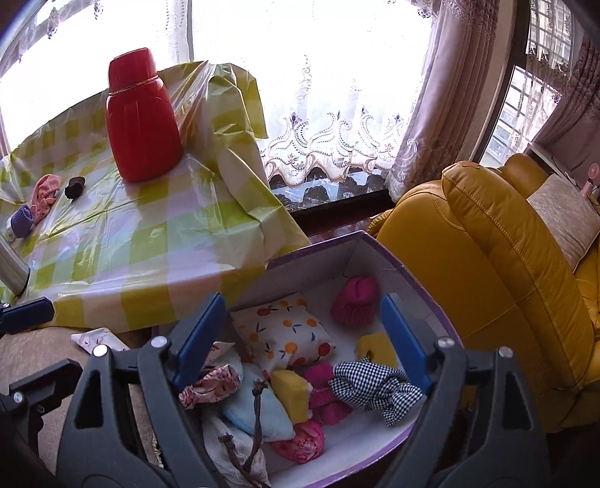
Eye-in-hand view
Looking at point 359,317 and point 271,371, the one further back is point 359,317.
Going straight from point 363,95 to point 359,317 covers 34.0 in.
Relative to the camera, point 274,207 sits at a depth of 10.7 in.
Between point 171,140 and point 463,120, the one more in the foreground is point 171,140.
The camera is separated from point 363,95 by 31.8 in.
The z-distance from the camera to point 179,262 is 8.8 in.
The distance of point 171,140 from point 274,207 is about 9.4 in.
